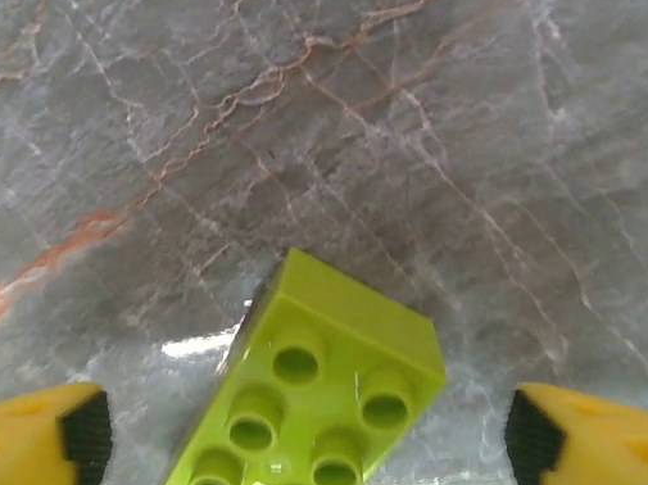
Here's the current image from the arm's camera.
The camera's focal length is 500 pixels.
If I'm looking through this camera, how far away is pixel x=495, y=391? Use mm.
105mm
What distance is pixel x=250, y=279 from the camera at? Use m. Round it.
0.10m
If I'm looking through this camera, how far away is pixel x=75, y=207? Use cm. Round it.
10cm
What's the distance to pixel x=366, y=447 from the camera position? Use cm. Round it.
9cm
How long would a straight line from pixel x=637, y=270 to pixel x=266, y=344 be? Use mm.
68mm
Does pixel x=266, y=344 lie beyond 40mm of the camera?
yes
